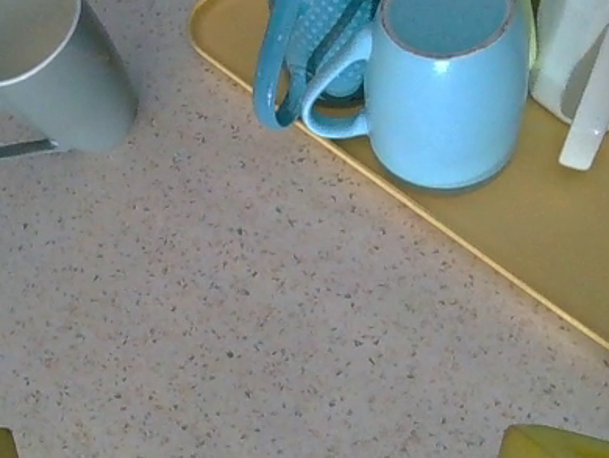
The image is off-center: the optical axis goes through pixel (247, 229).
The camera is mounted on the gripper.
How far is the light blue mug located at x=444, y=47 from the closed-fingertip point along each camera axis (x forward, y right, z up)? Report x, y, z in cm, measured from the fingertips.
(16.3, 8.1, 11.1)
